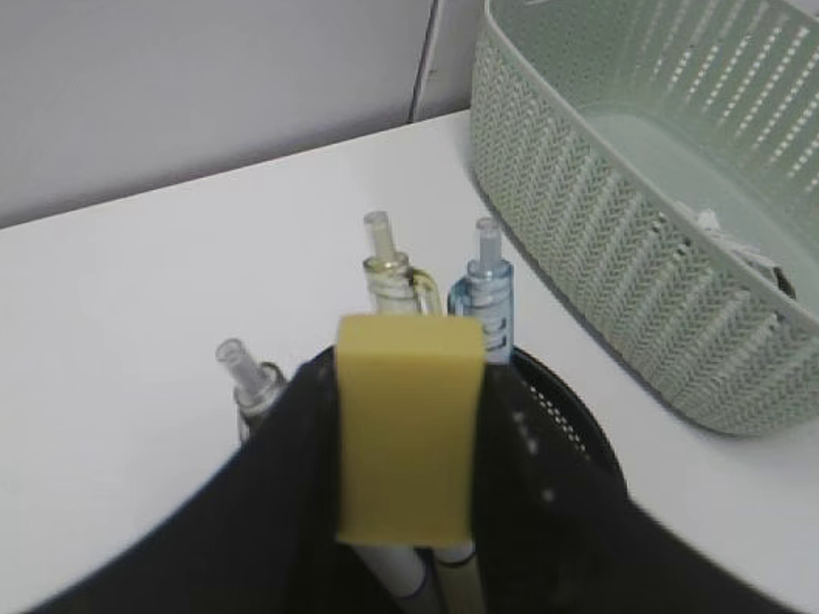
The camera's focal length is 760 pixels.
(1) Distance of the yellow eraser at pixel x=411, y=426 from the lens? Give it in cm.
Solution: 10.2 centimeters.
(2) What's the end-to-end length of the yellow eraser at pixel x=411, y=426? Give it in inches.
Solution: 1.3 inches.
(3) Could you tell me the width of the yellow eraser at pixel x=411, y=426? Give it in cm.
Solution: 1.8 centimeters.
